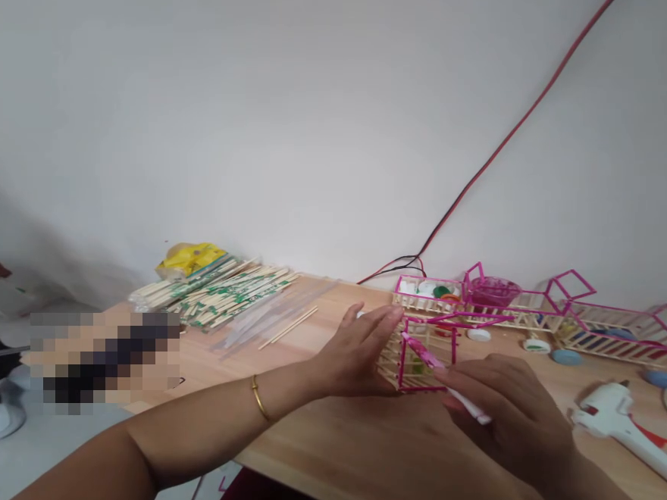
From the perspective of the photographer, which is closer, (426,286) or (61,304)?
(426,286)

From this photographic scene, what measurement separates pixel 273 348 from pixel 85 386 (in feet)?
0.814

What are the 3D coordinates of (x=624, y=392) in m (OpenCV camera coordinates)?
(0.381, 0.250, 0.335)

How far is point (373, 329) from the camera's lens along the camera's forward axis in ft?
0.951

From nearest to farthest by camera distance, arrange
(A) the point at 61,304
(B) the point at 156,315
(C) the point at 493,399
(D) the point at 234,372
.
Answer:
(C) the point at 493,399 < (D) the point at 234,372 < (B) the point at 156,315 < (A) the point at 61,304

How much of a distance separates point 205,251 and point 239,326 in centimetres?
22.1

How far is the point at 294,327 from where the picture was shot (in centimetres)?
41.6

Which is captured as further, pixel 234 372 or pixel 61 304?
pixel 61 304

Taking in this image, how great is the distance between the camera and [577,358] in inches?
15.45

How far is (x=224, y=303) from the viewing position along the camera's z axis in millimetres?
445

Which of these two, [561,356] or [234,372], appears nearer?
[234,372]

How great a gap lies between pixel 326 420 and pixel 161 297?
0.377 m

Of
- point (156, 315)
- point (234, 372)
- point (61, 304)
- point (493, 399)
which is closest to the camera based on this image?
point (493, 399)

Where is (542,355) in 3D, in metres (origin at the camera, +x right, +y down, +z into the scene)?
(0.332, 0.224, 0.402)

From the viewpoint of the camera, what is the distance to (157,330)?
1.241 feet

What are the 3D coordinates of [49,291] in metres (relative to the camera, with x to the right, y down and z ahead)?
(-1.637, 0.320, 1.267)

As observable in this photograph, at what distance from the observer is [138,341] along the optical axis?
35.2cm

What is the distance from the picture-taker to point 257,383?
0.875 feet

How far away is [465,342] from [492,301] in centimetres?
10.2

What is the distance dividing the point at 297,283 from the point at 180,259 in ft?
0.798

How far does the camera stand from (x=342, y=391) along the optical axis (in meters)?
0.269

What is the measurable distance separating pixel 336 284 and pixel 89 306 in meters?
1.710

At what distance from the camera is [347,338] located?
0.975 ft
